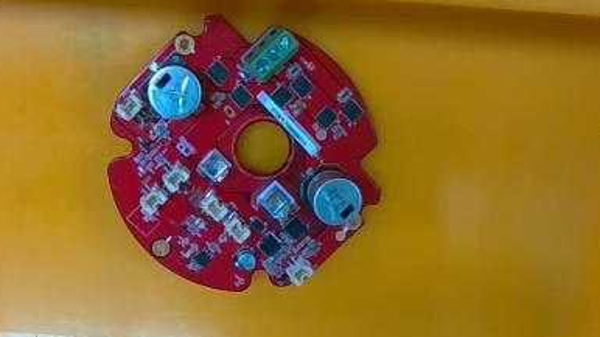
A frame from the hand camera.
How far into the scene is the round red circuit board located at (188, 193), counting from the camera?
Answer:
The round red circuit board located at (188, 193) sits about 21.1 cm away.
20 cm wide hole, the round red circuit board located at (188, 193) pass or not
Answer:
Yes
